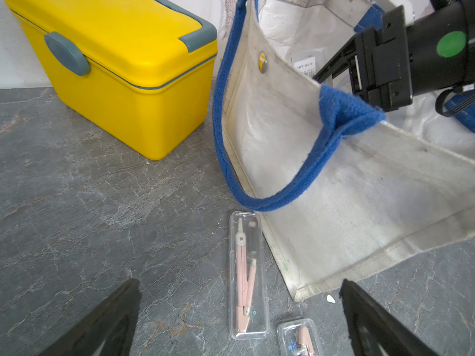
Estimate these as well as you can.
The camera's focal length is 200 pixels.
Determine the vertical component, in the gripper camera image, of the labelled case located at 248,308's offset from the gripper's pointing line. Report lengths in mm. Tell me briefly.
=> Roughly 144 mm down.
right shift needed to reach the yellow box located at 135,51? Yes or no?
=> no
Please estimate the fingertips' distance from the canvas bag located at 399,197. Report lengths in mm. Tell me briefly.
=> Roughly 113 mm.
What is the lateral distance, with direction, from the gripper tips to the labelled case located at 248,308, in mm? Tell me briefly.
=> Estimate: 9 mm right.
how far till the fingertips are even with the labelled case located at 248,308
Report lengths in mm. Tell me briefly.
=> 79 mm in the pointing direction.
fingertips to the yellow box, forward component along the approach axis only, in mm? Answer in a sentence.
=> That'd be 168 mm.
